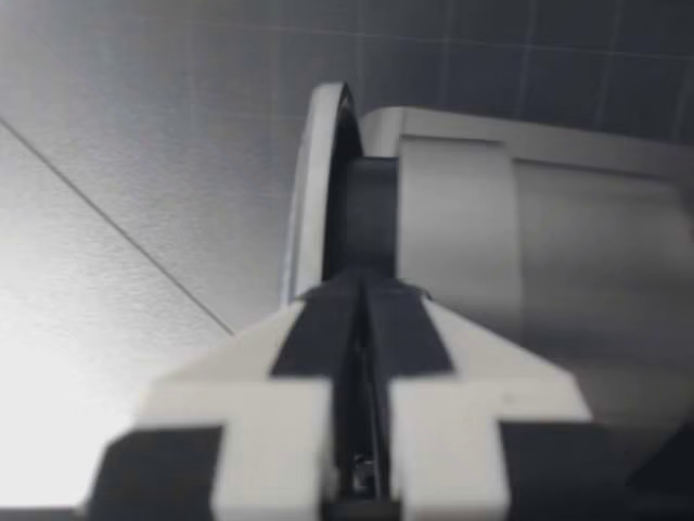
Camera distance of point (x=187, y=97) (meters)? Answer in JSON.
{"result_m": 0.401}

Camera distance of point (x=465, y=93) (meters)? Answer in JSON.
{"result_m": 0.405}

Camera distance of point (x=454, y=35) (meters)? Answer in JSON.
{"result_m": 0.390}

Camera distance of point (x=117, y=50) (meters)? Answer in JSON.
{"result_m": 0.388}

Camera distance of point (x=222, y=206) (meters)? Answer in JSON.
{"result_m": 0.429}

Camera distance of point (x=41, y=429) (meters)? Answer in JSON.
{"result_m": 0.484}

